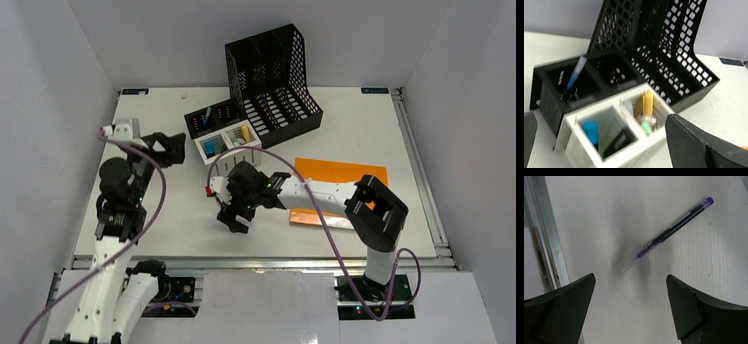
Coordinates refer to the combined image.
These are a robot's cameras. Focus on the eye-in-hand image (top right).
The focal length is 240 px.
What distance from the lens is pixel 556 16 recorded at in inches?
24.79

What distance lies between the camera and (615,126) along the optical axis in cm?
40.9

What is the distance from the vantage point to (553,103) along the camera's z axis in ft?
1.255

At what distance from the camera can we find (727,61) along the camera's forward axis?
0.927 metres

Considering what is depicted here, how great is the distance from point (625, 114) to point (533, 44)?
0.362 meters

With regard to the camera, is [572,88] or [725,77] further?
[725,77]

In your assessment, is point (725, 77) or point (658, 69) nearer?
point (658, 69)

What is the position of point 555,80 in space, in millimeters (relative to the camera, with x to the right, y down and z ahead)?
(-150, -7, 431)

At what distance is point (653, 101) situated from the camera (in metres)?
0.459

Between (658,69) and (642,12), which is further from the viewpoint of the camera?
(658,69)

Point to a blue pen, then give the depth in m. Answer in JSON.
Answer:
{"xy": [574, 74], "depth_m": 0.428}

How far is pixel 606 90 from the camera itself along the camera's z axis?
416 millimetres

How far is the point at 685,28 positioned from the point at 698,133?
617 mm

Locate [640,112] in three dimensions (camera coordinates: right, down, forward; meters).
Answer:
(0.008, 0.054, 0.456)

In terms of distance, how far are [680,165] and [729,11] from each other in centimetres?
76.5

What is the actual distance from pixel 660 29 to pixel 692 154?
0.465 meters

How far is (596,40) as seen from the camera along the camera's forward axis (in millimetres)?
578

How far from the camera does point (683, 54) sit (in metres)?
0.760
